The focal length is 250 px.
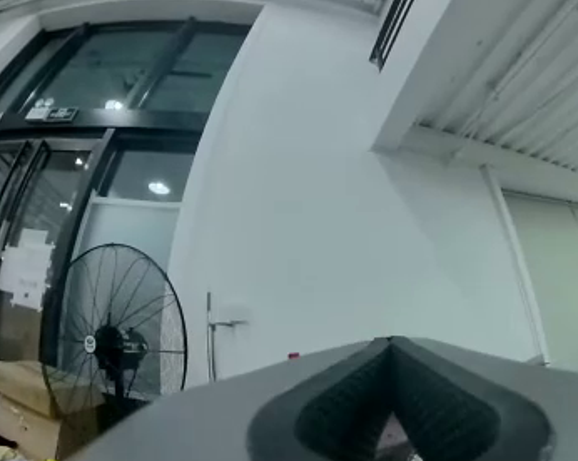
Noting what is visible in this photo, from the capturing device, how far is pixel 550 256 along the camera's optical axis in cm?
159.8

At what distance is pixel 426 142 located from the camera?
1.694 meters

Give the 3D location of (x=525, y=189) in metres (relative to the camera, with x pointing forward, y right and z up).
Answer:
(1.825, 2.421, 0.404)

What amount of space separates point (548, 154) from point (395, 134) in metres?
1.977

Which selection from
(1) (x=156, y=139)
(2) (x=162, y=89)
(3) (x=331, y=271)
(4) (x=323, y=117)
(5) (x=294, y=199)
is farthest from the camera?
(2) (x=162, y=89)

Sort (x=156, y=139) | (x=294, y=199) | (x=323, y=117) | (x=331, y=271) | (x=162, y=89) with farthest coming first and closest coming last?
(x=162, y=89) → (x=156, y=139) → (x=323, y=117) → (x=294, y=199) → (x=331, y=271)

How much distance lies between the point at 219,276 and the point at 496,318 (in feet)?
5.595

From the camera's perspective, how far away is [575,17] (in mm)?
510

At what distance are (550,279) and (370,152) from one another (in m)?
2.127

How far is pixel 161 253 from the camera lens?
1.735 meters

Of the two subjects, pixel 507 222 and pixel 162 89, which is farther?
pixel 162 89

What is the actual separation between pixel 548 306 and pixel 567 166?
1.842m

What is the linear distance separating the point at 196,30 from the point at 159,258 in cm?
320.2

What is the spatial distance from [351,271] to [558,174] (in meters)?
2.842

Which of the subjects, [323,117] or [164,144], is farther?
[164,144]

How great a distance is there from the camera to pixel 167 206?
6.205 feet

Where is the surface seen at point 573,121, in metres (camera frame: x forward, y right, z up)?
(1.140, 2.426, 0.981)

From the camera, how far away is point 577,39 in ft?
1.984

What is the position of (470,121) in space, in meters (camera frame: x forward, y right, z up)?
(1.525, 1.390, 0.891)

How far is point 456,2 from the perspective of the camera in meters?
0.672

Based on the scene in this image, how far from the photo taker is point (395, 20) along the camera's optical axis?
1530mm

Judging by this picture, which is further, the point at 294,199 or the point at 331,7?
the point at 331,7

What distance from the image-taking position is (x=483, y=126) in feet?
5.008
